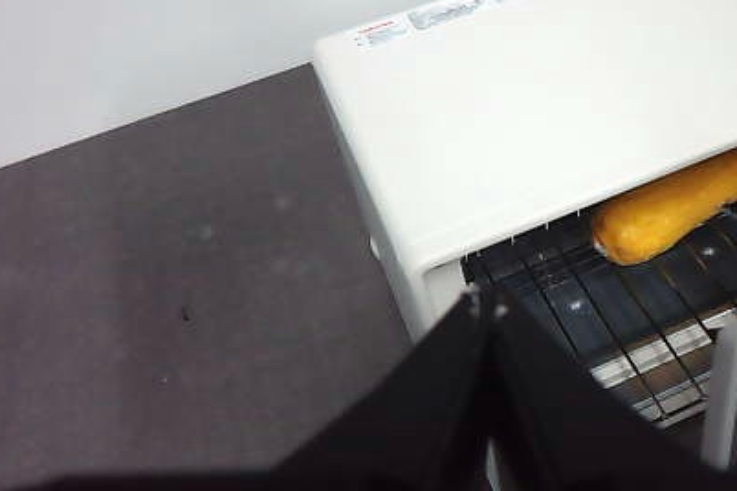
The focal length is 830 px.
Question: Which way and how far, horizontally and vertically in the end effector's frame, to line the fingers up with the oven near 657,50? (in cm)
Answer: right by 8.9, then down by 3.7

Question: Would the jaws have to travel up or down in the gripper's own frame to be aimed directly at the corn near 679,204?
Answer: down

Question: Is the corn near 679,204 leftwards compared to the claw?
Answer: nope

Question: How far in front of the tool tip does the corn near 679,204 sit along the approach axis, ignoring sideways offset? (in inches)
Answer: 10.7

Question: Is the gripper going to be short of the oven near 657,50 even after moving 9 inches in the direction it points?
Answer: yep

